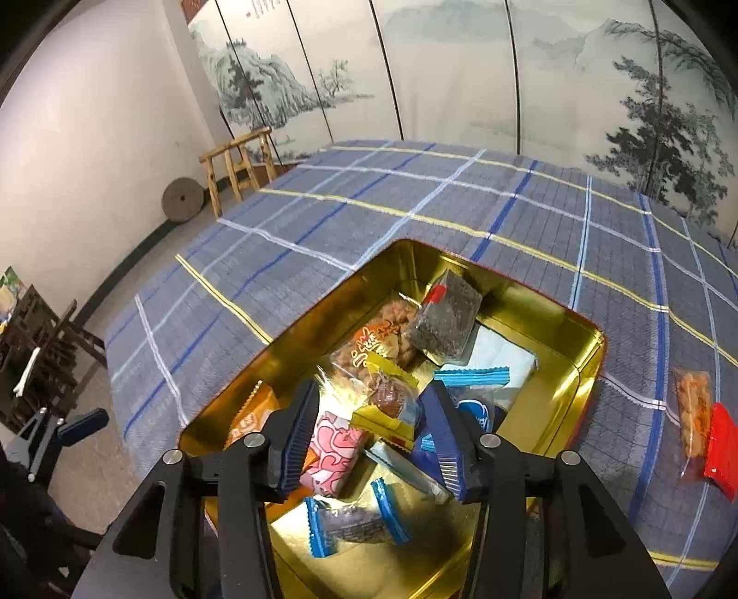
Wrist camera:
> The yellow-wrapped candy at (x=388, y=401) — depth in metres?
0.155
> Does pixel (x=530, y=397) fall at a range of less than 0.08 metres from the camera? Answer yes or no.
No
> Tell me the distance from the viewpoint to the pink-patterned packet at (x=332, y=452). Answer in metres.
0.151
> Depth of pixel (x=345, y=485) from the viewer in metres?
0.157
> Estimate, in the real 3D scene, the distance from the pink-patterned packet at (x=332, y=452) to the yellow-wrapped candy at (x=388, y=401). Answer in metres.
0.045
